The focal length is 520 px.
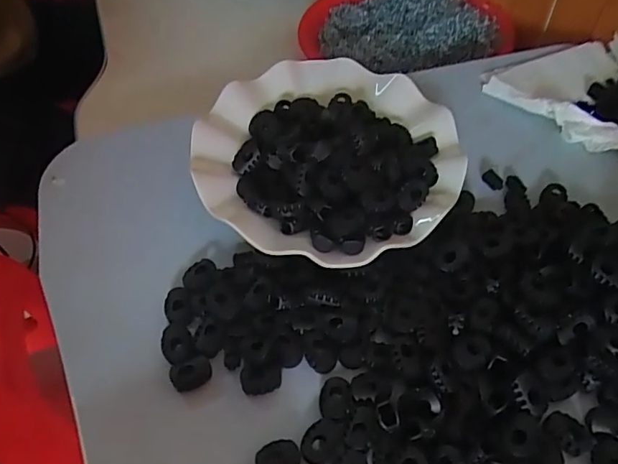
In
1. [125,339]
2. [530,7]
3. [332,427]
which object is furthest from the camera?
[530,7]

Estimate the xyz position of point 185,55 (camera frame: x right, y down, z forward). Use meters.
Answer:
(-0.173, -0.246, 0.728)

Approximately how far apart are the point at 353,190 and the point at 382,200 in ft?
0.060

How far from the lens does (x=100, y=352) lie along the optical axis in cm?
42.8

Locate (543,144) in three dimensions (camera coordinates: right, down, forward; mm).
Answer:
(171, -64, 382)

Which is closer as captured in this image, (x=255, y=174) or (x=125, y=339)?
(x=255, y=174)

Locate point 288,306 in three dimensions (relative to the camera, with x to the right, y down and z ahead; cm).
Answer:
(-1.1, 4.2, 29.4)

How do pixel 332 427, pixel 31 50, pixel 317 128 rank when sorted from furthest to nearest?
1. pixel 31 50
2. pixel 317 128
3. pixel 332 427

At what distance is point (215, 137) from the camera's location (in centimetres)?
36.9

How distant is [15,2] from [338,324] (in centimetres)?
75.2

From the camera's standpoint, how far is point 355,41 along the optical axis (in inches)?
21.51

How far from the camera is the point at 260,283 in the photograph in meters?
0.309

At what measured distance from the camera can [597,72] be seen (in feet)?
1.390

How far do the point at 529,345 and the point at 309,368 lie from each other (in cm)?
11.5

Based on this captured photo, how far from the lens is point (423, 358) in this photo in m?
0.268

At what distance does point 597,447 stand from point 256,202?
0.740ft

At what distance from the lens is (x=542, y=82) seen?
1.357 ft

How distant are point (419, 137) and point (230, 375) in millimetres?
202

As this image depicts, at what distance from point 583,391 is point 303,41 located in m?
0.426

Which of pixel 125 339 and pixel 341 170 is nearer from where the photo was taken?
pixel 341 170

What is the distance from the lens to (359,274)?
1.019 feet

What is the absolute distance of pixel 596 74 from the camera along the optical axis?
42.2 cm

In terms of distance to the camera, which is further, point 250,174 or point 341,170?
point 250,174
